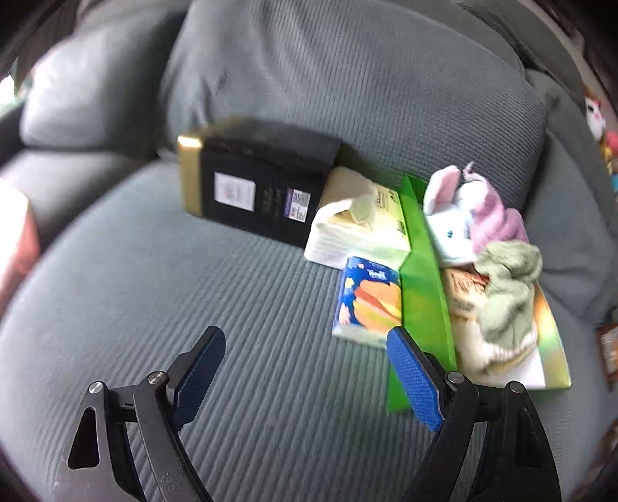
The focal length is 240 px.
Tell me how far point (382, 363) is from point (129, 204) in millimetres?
328

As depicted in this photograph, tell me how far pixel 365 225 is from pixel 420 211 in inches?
2.29

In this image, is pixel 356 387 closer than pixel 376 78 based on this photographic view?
Yes

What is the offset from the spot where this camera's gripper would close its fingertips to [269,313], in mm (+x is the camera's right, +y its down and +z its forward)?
(-30, 4, 52)

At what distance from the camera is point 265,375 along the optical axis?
0.15 m

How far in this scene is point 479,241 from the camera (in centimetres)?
17.1

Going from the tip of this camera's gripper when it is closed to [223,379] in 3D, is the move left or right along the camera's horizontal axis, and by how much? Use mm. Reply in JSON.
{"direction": "left", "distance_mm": 57}

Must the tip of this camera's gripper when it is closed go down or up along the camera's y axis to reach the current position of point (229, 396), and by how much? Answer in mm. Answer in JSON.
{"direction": "down", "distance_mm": 52}

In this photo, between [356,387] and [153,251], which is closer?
[356,387]

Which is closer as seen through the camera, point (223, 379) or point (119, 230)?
point (223, 379)

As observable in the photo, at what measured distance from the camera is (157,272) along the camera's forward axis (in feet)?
0.59

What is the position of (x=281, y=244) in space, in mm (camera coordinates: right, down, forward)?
(-25, -17, 233)

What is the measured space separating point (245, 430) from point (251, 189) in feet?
0.61

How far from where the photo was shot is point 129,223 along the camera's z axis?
0.696ft

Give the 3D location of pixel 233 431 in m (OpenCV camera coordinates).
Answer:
(-0.046, 0.107, 0.116)

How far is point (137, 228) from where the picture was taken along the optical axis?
0.21 m

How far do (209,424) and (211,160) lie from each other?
0.676 ft

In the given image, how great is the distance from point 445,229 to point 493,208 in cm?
5.4

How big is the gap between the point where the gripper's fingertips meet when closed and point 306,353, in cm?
4.7

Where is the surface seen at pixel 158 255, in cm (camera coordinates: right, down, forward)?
(-14.0, -0.6, 19.3)

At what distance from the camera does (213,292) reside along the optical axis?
18.2cm

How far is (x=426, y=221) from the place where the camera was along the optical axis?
19.7 cm

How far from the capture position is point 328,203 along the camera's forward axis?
0.20 m

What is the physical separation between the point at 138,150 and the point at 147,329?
33.5cm

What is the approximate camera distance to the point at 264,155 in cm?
18.4
